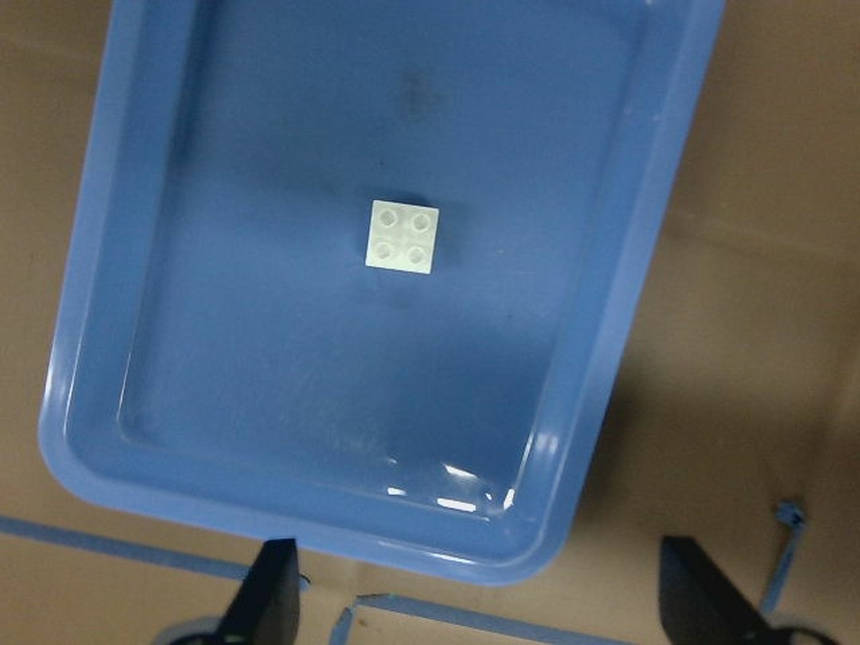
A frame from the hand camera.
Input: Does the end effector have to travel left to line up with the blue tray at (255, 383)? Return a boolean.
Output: true
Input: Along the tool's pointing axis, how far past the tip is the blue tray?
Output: 8.1 inches
